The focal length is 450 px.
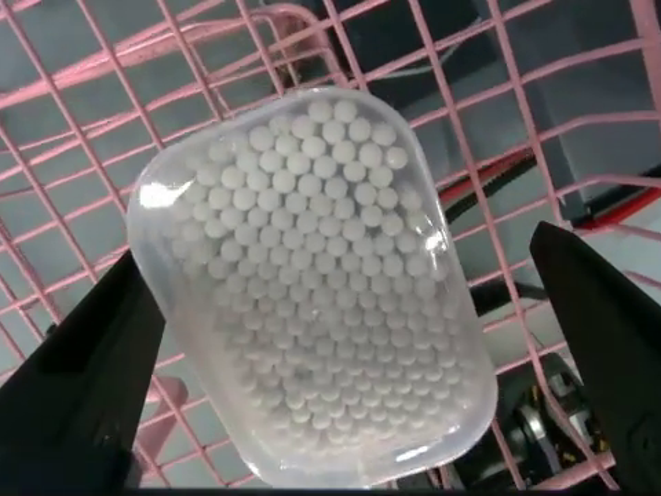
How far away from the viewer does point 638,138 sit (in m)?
0.262

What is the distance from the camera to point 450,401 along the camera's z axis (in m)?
0.105

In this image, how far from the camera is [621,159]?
264 millimetres

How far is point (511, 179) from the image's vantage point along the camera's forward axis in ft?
0.876

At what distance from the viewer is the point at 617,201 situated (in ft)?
0.869

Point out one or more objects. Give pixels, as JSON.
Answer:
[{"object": "box", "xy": [316, 276]}]

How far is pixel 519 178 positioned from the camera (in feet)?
0.874

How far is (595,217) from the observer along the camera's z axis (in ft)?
0.871

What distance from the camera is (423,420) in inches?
4.11
